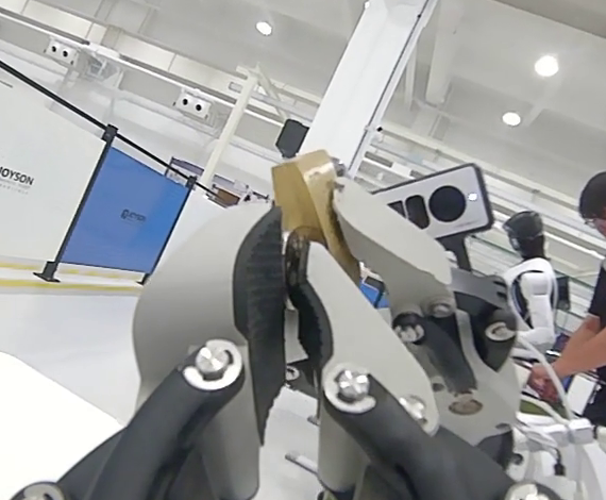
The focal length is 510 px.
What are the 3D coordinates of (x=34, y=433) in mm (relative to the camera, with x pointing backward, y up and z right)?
(-535, -197, -288)

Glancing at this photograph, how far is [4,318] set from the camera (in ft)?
7.940

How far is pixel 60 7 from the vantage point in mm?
6115

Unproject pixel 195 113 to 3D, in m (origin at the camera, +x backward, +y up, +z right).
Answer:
(-6.149, 1.650, -1.305)

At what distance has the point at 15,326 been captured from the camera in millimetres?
2410

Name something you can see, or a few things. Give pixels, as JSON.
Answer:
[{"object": "lock", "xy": [306, 193]}]

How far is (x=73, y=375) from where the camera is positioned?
2223mm

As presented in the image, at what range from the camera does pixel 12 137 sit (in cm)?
272.4

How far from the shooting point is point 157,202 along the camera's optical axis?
4.325 metres

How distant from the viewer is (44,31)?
6040 mm

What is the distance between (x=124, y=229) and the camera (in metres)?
4.075
